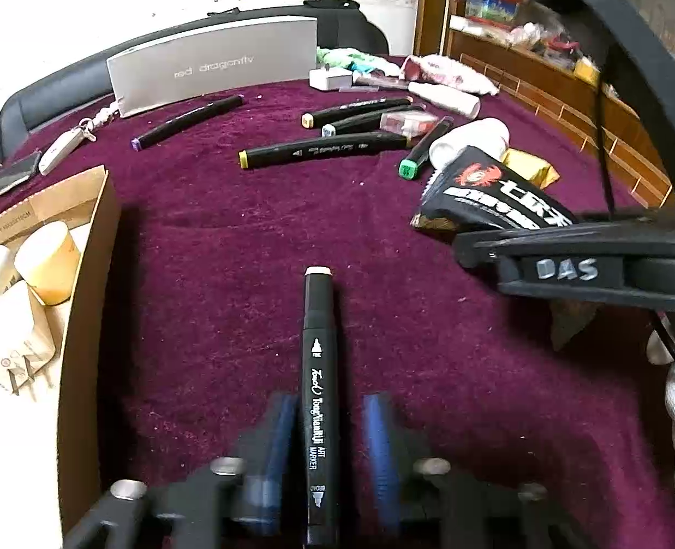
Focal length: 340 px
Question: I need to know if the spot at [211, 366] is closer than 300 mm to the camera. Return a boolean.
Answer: True

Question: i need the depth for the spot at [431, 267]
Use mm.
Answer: Around 177 mm.

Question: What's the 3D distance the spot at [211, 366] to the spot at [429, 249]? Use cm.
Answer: Around 13.1 cm.

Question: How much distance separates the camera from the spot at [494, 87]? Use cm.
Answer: Around 45.1 cm.

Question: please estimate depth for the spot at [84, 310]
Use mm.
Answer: Around 117 mm.

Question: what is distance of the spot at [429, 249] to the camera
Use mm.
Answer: Around 188 mm.

